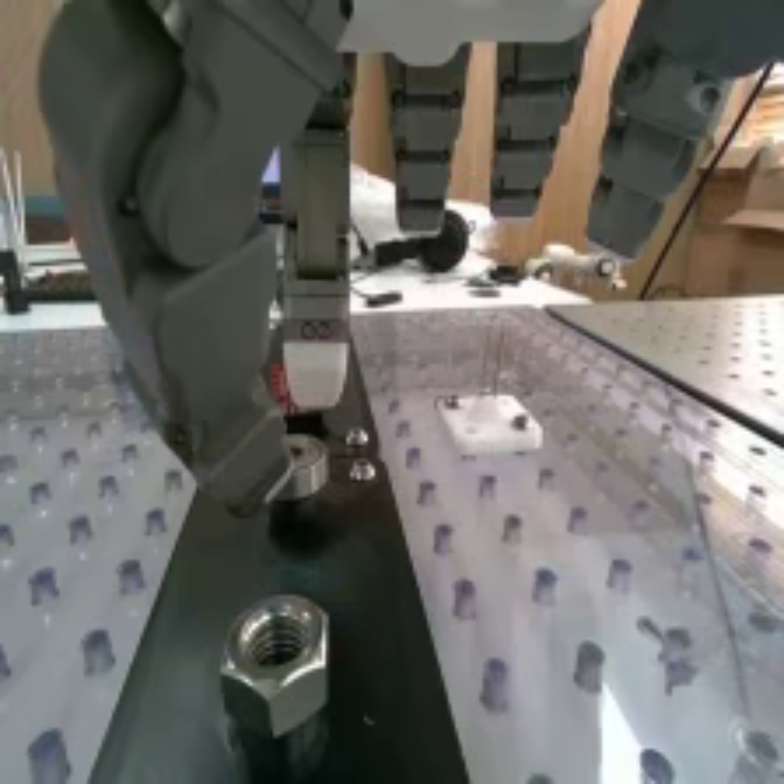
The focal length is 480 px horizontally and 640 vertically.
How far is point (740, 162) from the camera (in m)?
2.536
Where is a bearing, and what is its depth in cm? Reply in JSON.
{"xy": [306, 467], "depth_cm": 14.4}
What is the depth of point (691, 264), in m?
2.859
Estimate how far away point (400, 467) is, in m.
0.197
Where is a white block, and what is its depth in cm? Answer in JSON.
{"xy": [491, 425], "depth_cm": 21.2}
